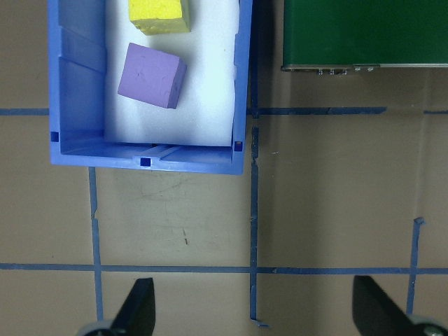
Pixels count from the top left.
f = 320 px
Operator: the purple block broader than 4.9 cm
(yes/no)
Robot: Yes
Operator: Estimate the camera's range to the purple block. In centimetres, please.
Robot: 37.7 cm
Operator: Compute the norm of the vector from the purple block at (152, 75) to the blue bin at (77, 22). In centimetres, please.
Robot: 10.0 cm
